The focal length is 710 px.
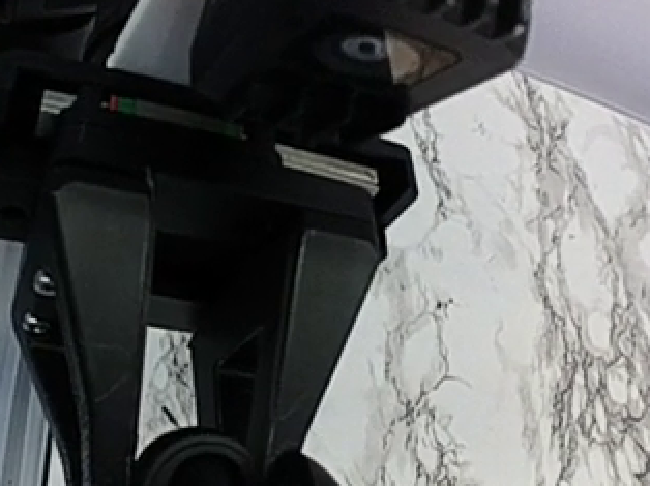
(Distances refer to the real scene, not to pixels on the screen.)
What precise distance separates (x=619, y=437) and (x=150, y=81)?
0.421m

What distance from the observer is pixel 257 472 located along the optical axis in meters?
0.126

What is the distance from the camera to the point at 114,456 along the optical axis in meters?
0.119

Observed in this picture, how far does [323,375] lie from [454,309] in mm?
310

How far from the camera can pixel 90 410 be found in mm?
119

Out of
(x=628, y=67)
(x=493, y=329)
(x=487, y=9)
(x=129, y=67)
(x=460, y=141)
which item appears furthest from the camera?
(x=628, y=67)

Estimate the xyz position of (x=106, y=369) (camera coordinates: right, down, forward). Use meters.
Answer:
(-0.038, 0.022, 0.121)

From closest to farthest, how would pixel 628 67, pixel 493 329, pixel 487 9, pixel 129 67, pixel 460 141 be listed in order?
pixel 487 9, pixel 129 67, pixel 493 329, pixel 460 141, pixel 628 67

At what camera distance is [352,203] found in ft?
0.508

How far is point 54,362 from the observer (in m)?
0.151

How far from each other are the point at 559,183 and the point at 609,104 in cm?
26.8

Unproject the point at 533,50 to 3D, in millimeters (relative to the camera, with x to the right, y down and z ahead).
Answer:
(212, -192, 684)

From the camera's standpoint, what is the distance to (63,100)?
13.7 cm

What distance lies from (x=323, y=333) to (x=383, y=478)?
0.798 feet

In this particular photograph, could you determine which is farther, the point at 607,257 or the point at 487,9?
the point at 607,257

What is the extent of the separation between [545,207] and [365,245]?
41.3cm

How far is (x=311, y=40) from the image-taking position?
3.57 inches

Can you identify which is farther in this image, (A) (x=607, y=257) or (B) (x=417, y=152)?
(A) (x=607, y=257)

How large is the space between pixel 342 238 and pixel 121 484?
2.62 inches

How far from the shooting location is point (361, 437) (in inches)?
14.42

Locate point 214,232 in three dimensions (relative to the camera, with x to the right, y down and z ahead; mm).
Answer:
(-23, -2, 148)

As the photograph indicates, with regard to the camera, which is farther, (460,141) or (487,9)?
(460,141)

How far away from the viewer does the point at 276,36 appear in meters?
0.091
